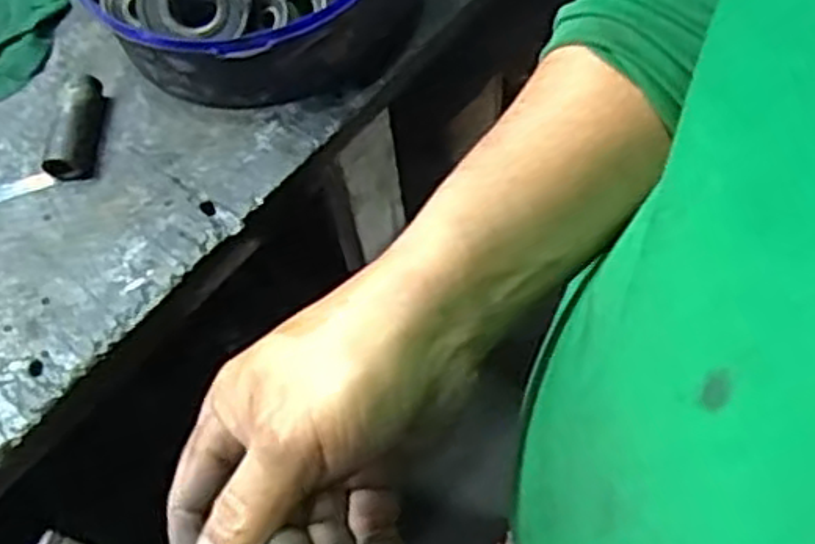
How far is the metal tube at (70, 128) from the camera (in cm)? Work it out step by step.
Edge pixels: (93, 75), (65, 182)
Actual span ≈ 7.5 cm
Apparent span = √((93 − 65)² + (182 − 75)²) = 111 px
Focal length ≈ 890 px
Distance from the camera = focal length × actual span ÷ apparent span = 890 × 7.5 ÷ 111 = 60.1 cm
